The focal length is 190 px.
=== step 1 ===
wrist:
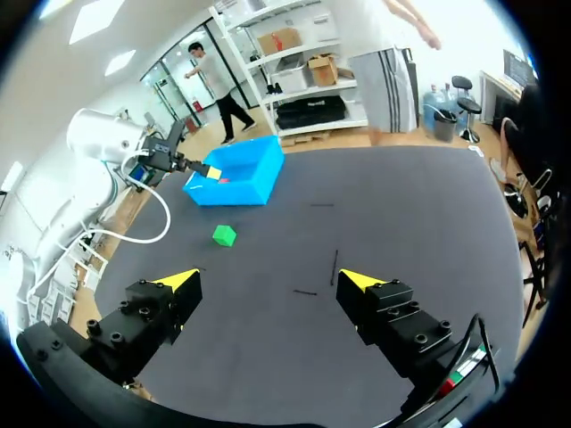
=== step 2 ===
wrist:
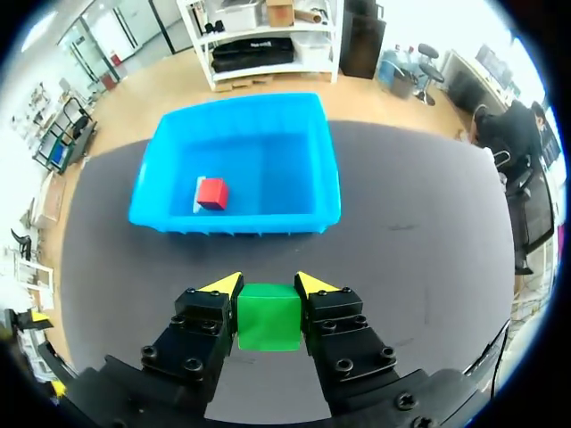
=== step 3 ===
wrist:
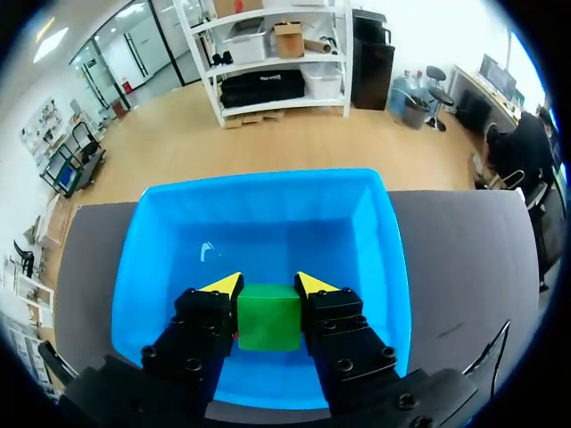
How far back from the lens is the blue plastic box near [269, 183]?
148 millimetres
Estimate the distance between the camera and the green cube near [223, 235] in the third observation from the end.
350 millimetres
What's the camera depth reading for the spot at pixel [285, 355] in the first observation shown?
198 millimetres
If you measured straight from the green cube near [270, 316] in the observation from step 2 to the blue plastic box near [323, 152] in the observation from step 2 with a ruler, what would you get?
156 millimetres
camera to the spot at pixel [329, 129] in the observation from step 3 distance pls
1330 millimetres
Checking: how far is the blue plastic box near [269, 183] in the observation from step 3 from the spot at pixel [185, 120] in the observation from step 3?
2108 millimetres
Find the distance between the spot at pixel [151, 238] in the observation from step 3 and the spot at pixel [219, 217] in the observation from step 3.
79 millimetres
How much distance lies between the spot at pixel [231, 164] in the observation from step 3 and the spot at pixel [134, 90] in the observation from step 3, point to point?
3168 millimetres
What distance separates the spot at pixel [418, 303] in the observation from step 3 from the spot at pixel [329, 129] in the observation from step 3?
1414 millimetres
